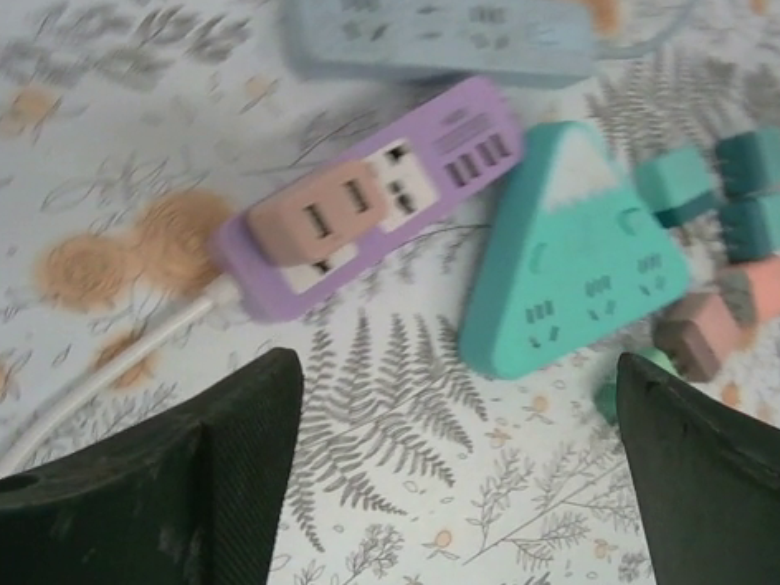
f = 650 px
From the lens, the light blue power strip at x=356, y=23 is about 296 mm away.
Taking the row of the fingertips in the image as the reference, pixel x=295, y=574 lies below it.
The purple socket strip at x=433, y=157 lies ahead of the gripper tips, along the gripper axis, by 161 mm.
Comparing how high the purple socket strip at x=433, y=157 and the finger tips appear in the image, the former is higher.
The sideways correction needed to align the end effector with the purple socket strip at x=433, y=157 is 12 mm to the left.
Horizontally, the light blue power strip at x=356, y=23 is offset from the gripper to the left.
